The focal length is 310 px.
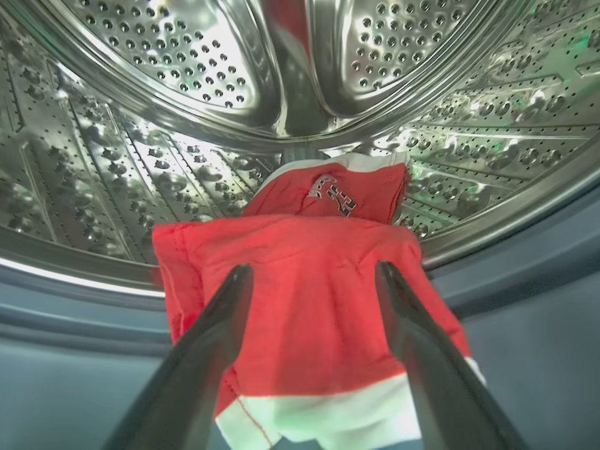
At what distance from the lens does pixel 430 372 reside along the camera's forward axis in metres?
0.065

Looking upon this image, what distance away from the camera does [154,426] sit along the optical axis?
5.8 cm

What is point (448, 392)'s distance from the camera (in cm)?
5.8

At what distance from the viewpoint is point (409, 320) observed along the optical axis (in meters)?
0.074
